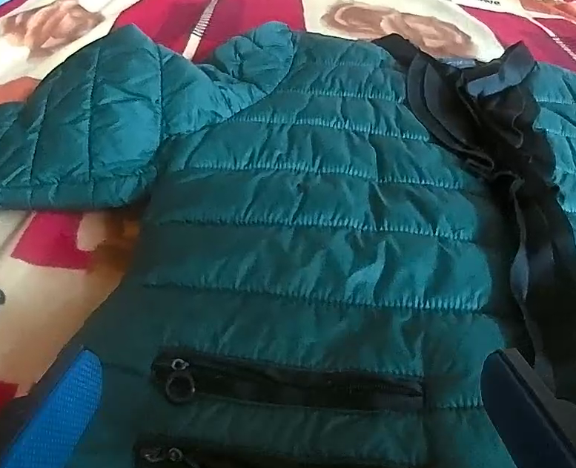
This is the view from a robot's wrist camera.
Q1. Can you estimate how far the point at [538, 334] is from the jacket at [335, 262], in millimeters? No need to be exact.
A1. 108

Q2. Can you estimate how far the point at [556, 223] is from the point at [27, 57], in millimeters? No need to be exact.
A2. 601

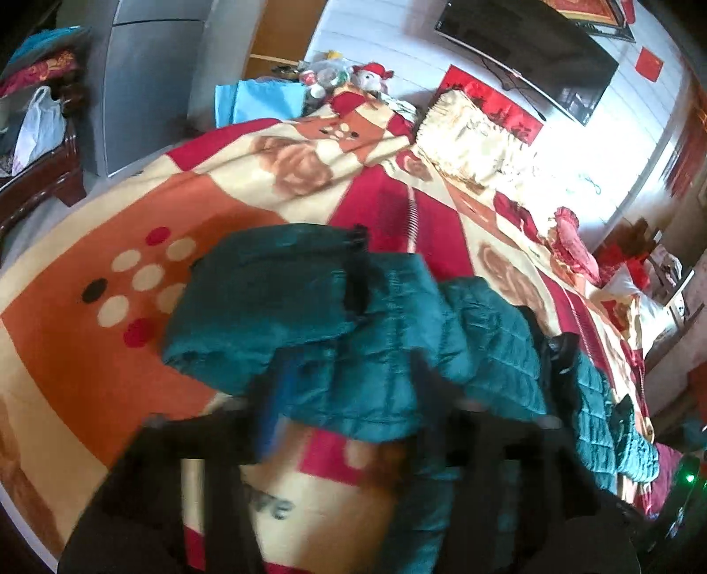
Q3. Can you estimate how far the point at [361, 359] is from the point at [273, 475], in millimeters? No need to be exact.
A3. 111

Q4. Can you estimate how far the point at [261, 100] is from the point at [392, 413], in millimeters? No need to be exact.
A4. 905

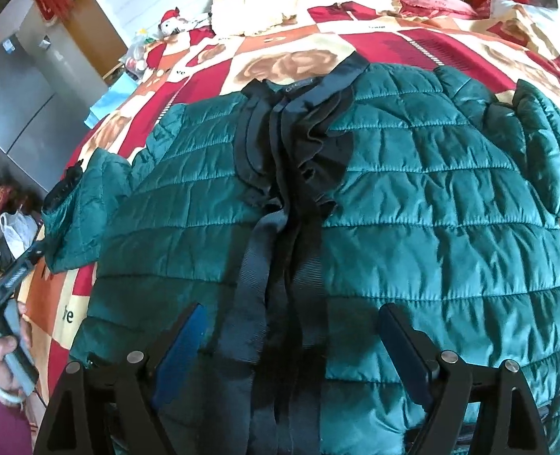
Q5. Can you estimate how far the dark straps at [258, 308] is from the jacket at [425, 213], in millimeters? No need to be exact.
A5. 124

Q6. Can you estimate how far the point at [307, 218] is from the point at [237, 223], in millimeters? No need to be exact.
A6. 54

